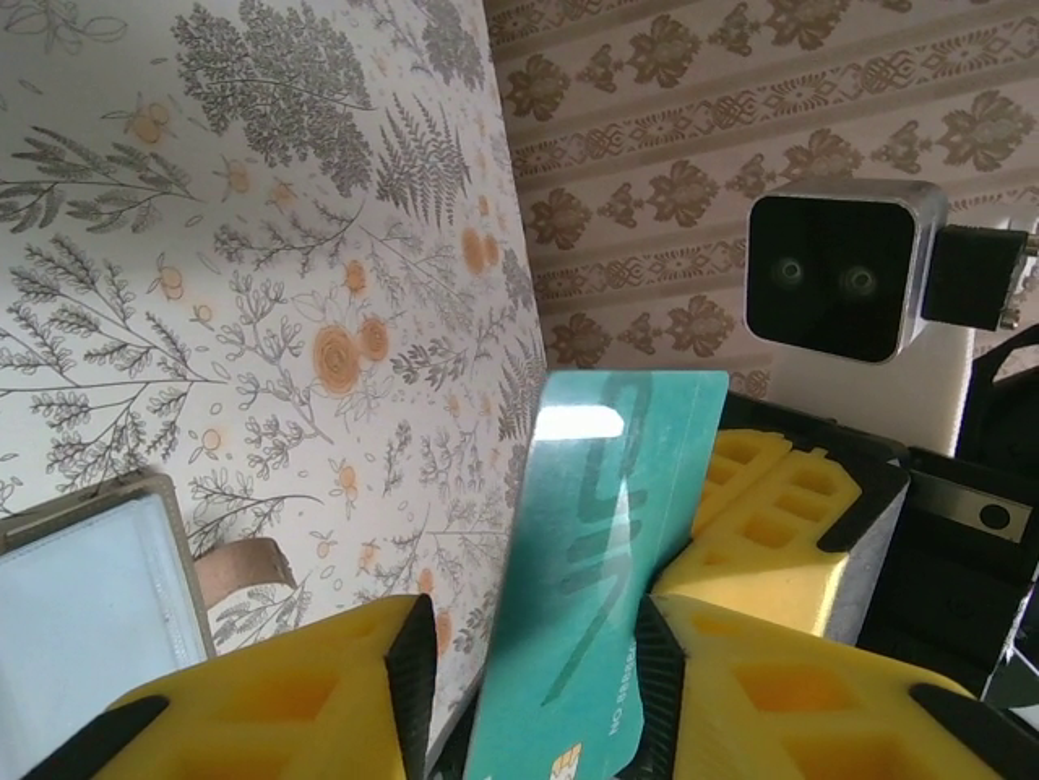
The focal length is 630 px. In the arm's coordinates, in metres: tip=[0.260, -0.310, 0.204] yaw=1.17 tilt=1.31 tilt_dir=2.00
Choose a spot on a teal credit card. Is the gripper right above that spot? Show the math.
Teal credit card: at (601, 553)
Going straight down, the gripper lands at: (537, 622)
Error right in the picture ≈ 0.006 m
Error up in the picture ≈ 0.010 m
Picture right, in the arm's axes = (cos(yaw), sin(yaw)) = (cos(1.17), sin(1.17)) = (0.390, 0.921)
Picture up, in the arm's axes = (-sin(yaw), cos(yaw)) = (-0.921, 0.390)
Move = error right × picture right + error up × picture up = 0.006 × (0.390, 0.921) + 0.010 × (-0.921, 0.390) = (-0.007, 0.009) m
Goal = tip + move = (0.260, -0.310) + (-0.007, 0.009) = (0.253, -0.301) m
Length of the move = √((-0.007)² + 0.009²) = 0.011 m
Lined up (within 0.02 m)? 0.011 < 0.02, so yes
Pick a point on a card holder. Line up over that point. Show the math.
Card holder: at (90, 603)
Going straight down, the gripper lands at: (537, 622)
Error right in the picture ≈ 0.054 m (measured parallel to the ground, though from here the point appears left of the landing spot)
Error up in the picture ≈ 0.006 m
Picture right, in the arm's axes = (cos(yaw), sin(yaw)) = (cos(1.17), sin(1.17)) = (0.390, 0.921)
Picture up, in the arm's axes = (-sin(yaw), cos(yaw)) = (-0.921, 0.390)
Move = error right × picture right + error up × picture up = 0.054 × (0.390, 0.921) + 0.006 × (-0.921, 0.390) = (0.016, 0.052) m
Goal = tip + move = (0.260, -0.310) + (0.016, 0.052) = (0.276, -0.258) m
Length of the move = √(0.016² + 0.052²) = 0.054 m
Lined up before the move (within 0.02 m)? 0.054 ≥ 0.02, so no
